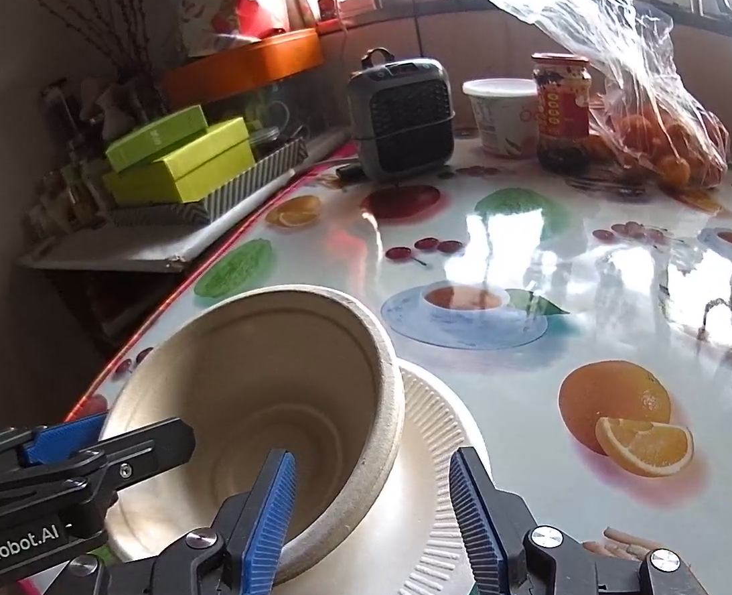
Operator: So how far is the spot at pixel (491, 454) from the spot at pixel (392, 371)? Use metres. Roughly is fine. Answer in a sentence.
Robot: The Euclidean distance from the spot at pixel (491, 454) to the spot at pixel (392, 371) measures 0.09 meters.
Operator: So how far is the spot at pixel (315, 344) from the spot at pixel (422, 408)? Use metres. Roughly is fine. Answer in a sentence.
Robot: The Euclidean distance from the spot at pixel (315, 344) to the spot at pixel (422, 408) measures 0.05 meters.
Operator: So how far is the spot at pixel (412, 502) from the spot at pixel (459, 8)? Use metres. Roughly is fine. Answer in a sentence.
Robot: The Euclidean distance from the spot at pixel (412, 502) to the spot at pixel (459, 8) measures 0.73 meters.
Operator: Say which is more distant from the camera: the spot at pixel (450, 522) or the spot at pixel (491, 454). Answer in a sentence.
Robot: Given the spot at pixel (450, 522) and the spot at pixel (491, 454), the farther one from the lens is the spot at pixel (491, 454).
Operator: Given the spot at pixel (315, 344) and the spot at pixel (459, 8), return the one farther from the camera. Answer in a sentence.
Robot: Between the spot at pixel (315, 344) and the spot at pixel (459, 8), the more distant from the lens is the spot at pixel (459, 8).
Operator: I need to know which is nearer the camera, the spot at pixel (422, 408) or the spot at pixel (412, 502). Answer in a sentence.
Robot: Between the spot at pixel (412, 502) and the spot at pixel (422, 408), the nearer to the camera turns out to be the spot at pixel (412, 502).
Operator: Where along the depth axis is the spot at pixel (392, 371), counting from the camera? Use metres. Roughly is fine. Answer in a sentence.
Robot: The estimated depth of the spot at pixel (392, 371) from the camera is 0.13 meters.
